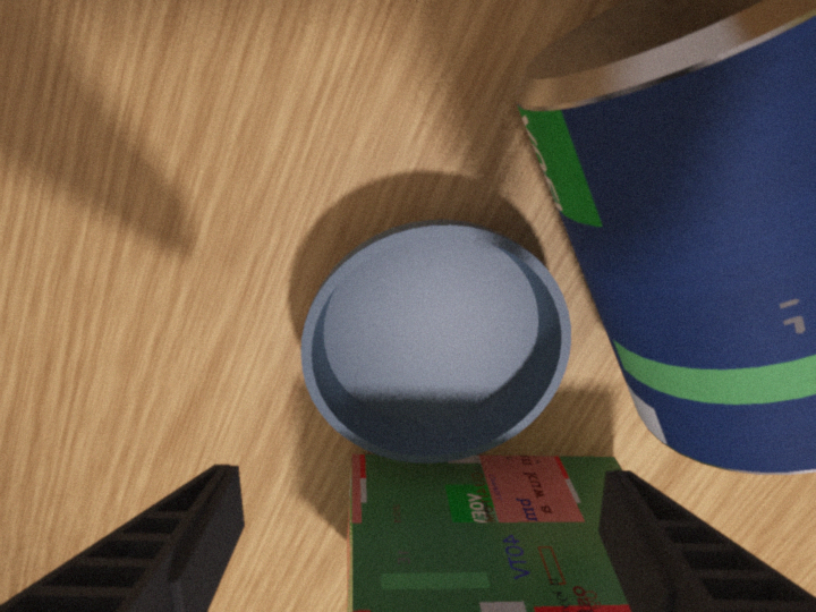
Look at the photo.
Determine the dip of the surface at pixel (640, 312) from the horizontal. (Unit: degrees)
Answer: 62
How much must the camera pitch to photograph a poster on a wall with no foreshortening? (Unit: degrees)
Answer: 64
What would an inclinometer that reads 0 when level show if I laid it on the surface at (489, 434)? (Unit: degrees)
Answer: 85
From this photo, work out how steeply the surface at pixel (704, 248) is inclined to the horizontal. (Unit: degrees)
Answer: 32
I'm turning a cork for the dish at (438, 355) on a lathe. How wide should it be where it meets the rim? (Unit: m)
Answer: 0.08
